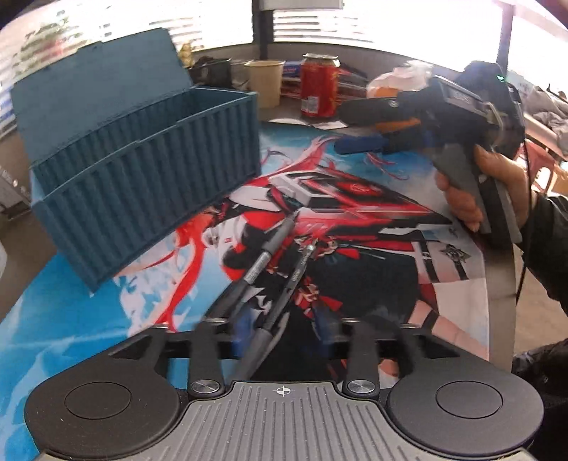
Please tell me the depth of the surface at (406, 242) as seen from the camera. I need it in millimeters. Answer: roughly 218 mm
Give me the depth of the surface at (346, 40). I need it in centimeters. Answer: roughly 50.3 cm
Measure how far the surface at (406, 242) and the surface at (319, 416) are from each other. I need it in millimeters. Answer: roughly 203 mm
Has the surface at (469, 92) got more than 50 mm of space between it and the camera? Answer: yes
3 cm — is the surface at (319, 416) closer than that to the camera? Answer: no
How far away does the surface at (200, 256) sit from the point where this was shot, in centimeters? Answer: roughly 20.7 cm
